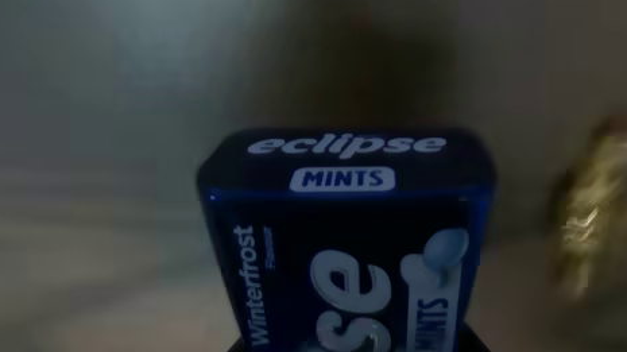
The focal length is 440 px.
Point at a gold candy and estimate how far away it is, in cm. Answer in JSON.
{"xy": [599, 205], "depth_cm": 13.8}
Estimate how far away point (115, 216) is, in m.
0.13
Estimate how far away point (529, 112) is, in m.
0.13
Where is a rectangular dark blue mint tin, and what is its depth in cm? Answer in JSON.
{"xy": [345, 267], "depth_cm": 5.7}
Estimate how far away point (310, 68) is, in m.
0.12
